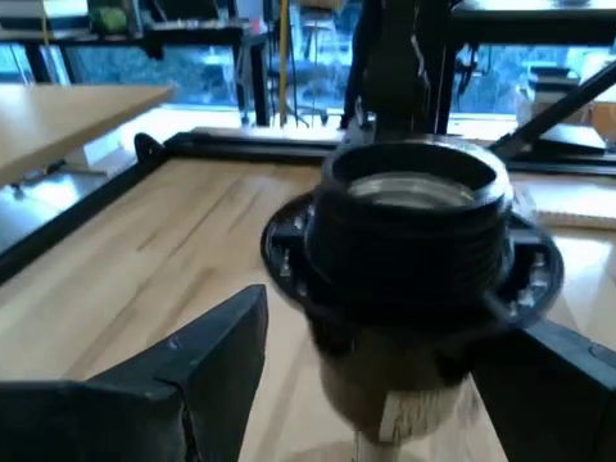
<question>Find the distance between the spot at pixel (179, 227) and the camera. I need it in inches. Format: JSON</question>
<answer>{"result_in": 20.4}</answer>
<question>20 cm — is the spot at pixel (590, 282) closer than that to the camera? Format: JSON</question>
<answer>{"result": false}</answer>
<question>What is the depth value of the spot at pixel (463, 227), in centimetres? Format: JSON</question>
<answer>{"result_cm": 6.7}</answer>
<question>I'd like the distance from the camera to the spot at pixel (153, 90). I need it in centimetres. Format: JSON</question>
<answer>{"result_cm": 88.0}</answer>
